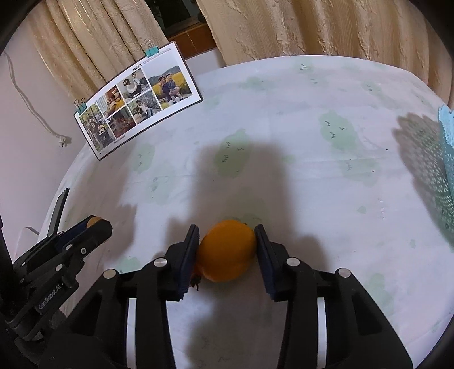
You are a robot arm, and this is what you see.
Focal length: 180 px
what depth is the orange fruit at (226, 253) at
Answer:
100 millimeters
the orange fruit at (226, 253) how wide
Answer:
34 millimeters
